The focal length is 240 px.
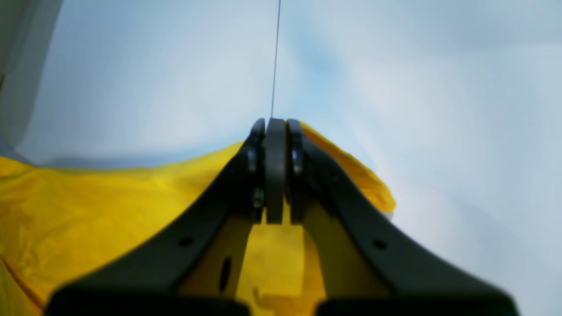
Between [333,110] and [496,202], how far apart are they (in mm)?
151

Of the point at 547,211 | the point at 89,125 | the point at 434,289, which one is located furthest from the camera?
the point at 89,125

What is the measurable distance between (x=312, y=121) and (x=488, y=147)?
0.148m

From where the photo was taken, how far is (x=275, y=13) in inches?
11.08

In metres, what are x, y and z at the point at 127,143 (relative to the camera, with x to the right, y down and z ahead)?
(-0.203, -0.019, 0.316)

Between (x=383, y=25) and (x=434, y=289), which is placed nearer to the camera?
(x=434, y=289)

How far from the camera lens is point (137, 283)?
0.046 meters

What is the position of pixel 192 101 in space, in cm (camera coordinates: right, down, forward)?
(-11.0, -7.0, 29.6)

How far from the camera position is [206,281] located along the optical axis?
0.058 m

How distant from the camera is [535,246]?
17.2 centimetres

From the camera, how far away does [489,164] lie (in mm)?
191

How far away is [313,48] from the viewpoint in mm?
258

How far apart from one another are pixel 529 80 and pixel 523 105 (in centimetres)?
2.2

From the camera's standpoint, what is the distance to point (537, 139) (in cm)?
18.4

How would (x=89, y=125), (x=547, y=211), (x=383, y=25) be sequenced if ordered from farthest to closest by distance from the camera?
(x=89, y=125) > (x=383, y=25) > (x=547, y=211)

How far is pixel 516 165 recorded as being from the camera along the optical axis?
0.185m

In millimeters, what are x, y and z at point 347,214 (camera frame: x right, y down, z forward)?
(18, 15, 66)

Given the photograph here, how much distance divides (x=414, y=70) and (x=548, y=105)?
103mm

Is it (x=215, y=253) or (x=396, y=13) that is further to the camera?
(x=396, y=13)

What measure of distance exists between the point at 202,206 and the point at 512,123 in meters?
0.245

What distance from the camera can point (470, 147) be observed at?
197 millimetres

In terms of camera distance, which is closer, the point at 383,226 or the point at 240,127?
the point at 383,226

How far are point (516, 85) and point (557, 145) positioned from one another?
0.181 ft
